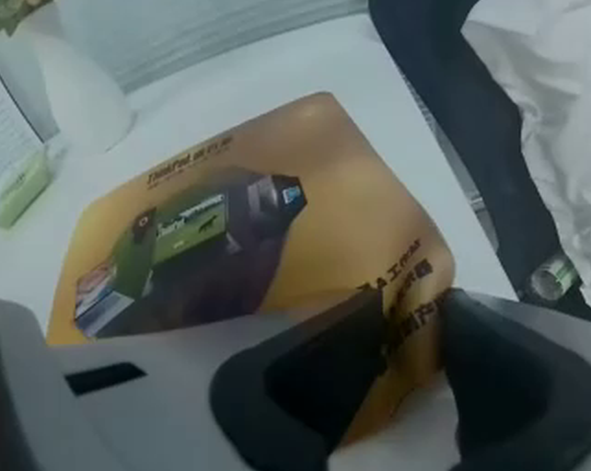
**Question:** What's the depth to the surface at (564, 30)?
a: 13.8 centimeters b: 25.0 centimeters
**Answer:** a

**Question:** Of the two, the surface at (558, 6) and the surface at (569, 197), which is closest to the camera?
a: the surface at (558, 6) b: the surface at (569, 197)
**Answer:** a

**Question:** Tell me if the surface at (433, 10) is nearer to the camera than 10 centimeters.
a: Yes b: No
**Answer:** b

